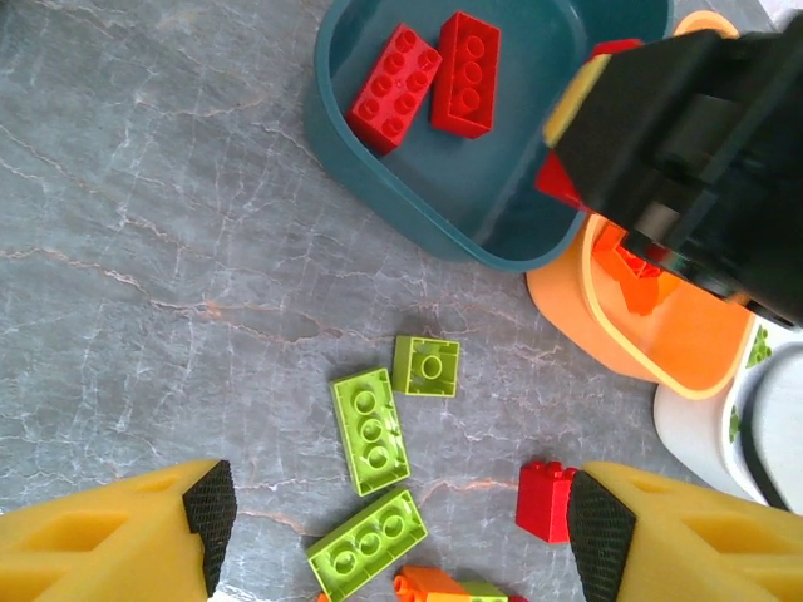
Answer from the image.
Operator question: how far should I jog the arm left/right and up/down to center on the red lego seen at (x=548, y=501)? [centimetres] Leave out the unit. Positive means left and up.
(-9.1, -17.1)

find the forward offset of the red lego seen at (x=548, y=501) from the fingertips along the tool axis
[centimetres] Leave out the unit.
15.2

